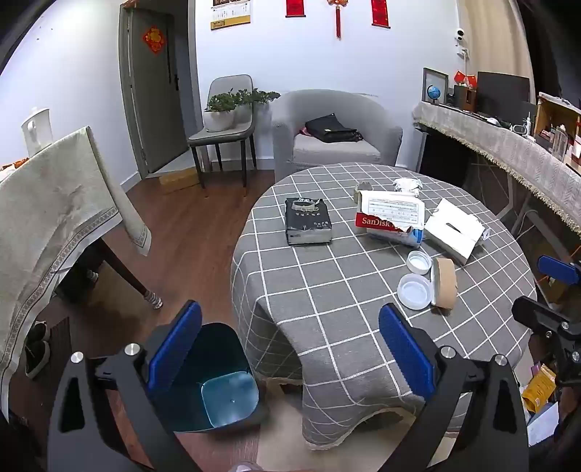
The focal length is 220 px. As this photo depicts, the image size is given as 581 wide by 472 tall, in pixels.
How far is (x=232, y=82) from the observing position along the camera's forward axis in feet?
4.309

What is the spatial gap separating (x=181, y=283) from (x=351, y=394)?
35.85 inches

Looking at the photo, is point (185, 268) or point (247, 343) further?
point (185, 268)

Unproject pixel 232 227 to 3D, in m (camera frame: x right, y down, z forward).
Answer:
(-0.308, -0.069, 1.191)

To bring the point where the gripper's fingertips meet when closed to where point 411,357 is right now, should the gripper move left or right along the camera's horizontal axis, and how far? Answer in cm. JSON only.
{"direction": "right", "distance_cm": 5.0}

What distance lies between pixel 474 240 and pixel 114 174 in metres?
2.403

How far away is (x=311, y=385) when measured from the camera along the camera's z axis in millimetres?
164

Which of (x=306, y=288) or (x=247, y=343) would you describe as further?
(x=247, y=343)

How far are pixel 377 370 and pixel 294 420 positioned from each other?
0.529m

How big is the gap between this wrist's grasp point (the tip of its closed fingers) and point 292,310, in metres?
0.071

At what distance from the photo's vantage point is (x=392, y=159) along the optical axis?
1071 millimetres

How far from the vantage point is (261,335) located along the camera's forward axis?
0.245 metres

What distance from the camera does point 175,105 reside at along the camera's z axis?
215.8 centimetres

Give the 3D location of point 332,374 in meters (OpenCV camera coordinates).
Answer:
(0.035, 0.106, 0.151)

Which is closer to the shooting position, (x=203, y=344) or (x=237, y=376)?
(x=203, y=344)

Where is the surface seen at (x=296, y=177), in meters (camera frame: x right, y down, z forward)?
(0.015, -0.122, 0.418)

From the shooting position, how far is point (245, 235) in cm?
28.1

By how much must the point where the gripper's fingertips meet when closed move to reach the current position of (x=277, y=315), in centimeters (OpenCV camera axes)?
(-0.9, 3.2, 6.1)

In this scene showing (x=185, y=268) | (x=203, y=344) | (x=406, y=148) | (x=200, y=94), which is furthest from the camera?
(x=406, y=148)

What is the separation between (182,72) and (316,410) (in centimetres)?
326.1

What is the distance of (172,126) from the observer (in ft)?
7.315

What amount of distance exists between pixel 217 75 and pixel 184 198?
39.92 inches

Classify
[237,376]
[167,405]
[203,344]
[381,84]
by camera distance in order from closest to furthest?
1. [167,405]
2. [203,344]
3. [237,376]
4. [381,84]

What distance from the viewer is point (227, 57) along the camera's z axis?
1.230 meters

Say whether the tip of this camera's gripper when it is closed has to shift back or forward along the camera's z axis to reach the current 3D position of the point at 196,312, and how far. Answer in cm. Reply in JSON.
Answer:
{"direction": "back", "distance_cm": 2.9}

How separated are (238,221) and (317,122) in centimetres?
83.3

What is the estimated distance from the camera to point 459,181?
1351 millimetres
